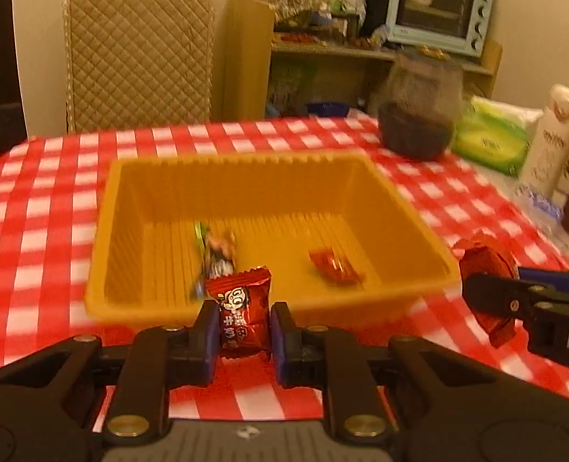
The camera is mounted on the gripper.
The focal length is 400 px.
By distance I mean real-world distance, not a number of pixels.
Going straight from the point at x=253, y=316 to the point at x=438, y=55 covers 55cm.
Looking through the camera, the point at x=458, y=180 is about 57cm away.
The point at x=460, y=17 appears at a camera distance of 120cm.
